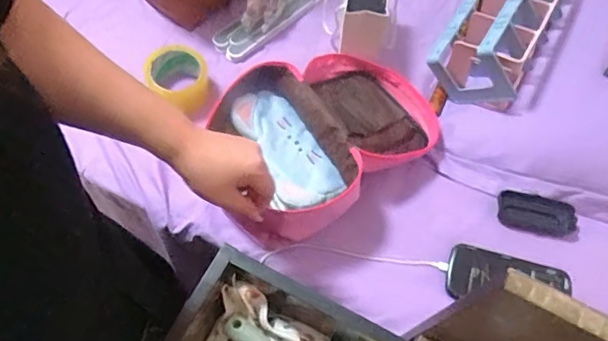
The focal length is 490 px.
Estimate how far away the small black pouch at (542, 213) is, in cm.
74.3
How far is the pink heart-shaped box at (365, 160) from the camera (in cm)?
75.5
